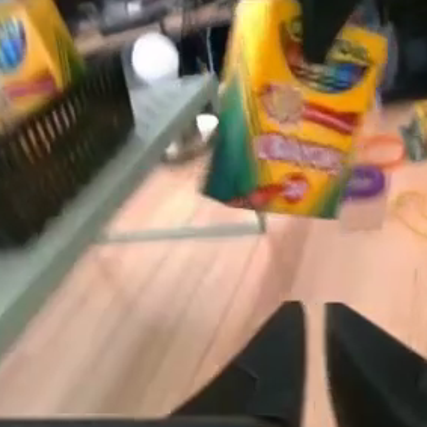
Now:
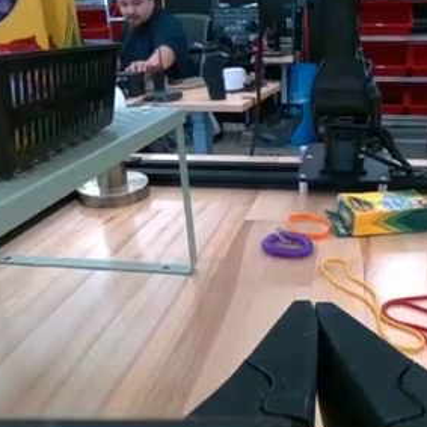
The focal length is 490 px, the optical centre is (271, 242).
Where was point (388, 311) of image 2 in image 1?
out of view
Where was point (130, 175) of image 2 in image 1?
[201, 122]
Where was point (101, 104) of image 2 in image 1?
[115, 116]
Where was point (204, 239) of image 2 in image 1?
hidden
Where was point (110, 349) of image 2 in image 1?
[192, 327]
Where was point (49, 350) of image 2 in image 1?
[142, 333]
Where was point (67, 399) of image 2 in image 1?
[159, 383]
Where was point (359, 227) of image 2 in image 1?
out of view
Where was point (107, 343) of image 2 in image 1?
[190, 321]
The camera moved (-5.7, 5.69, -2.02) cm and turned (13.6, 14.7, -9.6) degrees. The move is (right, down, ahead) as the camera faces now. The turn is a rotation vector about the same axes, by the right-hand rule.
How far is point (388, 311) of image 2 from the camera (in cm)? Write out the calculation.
In image 1: out of view, so can't triangulate
Depth by eye: about 39.3 cm
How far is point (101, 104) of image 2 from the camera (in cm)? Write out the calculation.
In image 1: (115, 116)
Lens distortion: small
With the camera's turn undone = (115, 116) rotated by (-13.6, -14.7, 9.6) degrees = (-13, 191)
Shift in x = -13 - 101 = -114 px
Pixels from centre = -13 - 271 = -284 px
Depth = (focal length * move right - pixels from centre * move ahead) / shift = (490 * (-5.7) - (-284) * (-2.02)) / (-114) = (-2793 - 573.68) / (-114) = -3366.68 / (-114) = 29.5 cm
